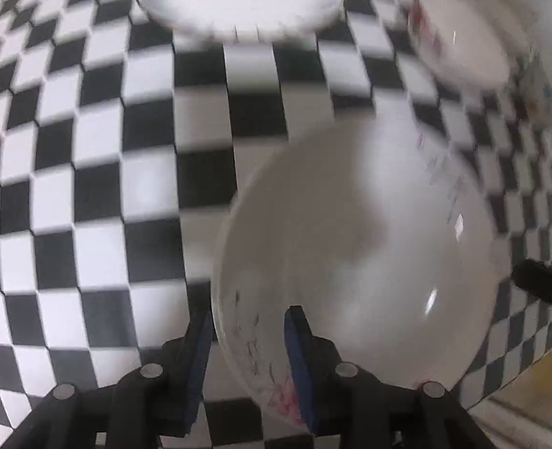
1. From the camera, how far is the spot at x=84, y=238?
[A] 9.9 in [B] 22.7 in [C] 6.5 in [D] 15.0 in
C
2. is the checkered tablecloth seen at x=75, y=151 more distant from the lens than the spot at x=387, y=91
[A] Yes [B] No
B
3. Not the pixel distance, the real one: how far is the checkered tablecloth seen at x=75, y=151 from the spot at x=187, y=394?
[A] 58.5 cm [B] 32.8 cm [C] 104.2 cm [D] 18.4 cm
D
